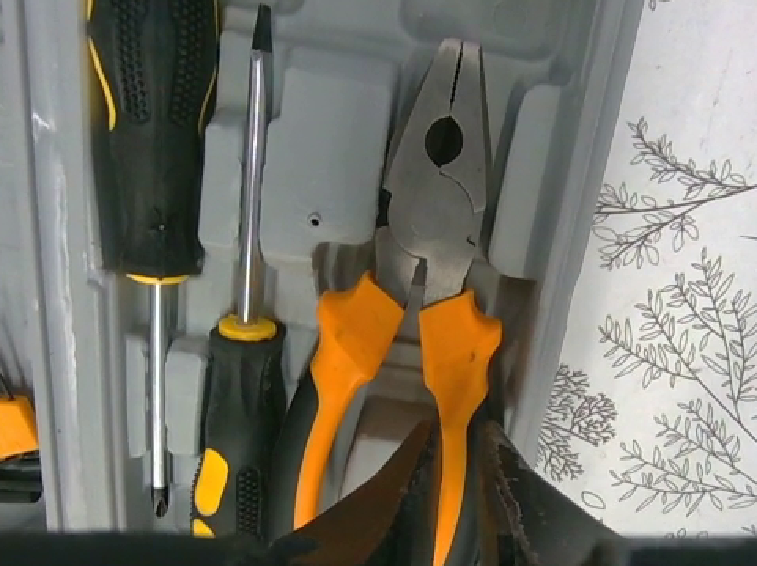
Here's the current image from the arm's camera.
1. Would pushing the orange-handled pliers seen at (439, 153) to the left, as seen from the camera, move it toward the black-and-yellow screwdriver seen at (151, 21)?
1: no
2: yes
2: yes
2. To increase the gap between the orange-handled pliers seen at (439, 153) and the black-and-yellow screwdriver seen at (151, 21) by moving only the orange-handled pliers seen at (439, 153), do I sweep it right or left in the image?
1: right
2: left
1: right
